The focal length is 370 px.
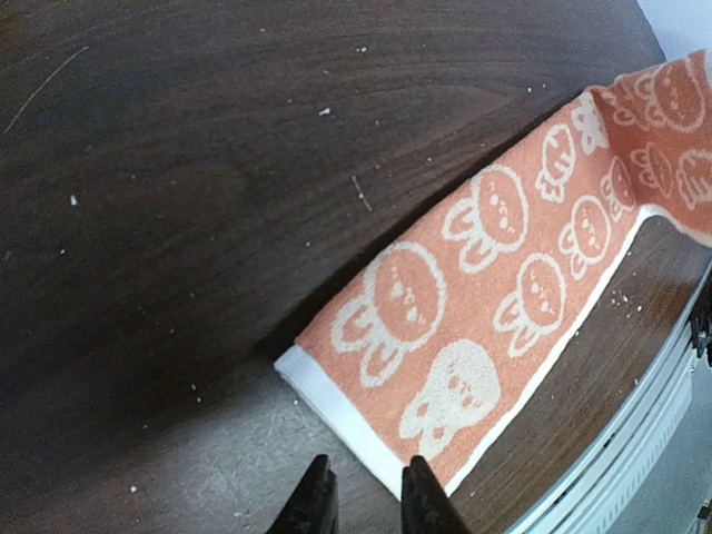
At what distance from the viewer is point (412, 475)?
8.1 cm

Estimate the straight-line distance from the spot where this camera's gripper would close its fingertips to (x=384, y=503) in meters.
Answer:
0.104

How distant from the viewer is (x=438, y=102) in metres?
0.195

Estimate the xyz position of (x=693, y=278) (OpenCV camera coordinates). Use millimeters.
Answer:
(424, 1, 356)

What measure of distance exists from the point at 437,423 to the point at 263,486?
0.093 meters

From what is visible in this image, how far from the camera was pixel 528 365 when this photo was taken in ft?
0.683

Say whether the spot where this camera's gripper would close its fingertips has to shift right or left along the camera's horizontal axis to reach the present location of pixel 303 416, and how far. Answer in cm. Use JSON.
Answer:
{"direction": "left", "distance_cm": 2.9}

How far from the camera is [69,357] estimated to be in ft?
0.390

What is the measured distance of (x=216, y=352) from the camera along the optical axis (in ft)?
0.476

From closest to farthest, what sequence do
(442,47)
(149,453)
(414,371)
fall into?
(149,453), (414,371), (442,47)

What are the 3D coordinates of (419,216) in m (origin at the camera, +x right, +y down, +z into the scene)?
(0.027, -0.031, 0.186)

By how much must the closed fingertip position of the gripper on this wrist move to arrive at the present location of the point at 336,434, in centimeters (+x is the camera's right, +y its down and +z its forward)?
(-1.5, 2.0, 7.2)

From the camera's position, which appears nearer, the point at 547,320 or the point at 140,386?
the point at 140,386

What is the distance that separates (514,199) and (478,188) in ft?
0.095

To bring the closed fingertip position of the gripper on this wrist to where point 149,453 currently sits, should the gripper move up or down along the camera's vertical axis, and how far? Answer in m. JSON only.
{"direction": "down", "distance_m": 0.022}

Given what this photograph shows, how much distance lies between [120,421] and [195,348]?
0.047 meters

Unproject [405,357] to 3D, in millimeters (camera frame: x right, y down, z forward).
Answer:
(19, 37, 173)

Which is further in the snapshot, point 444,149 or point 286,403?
point 444,149

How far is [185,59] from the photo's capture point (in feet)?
0.461

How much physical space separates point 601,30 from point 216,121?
414 millimetres

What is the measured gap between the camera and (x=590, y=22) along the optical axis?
0.287 metres

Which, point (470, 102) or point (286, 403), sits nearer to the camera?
point (286, 403)

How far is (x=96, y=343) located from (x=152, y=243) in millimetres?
48

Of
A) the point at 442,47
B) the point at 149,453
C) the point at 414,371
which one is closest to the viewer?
the point at 149,453

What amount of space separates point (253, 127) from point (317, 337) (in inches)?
3.82

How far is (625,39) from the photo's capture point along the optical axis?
32.4cm

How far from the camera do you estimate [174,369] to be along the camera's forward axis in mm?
138
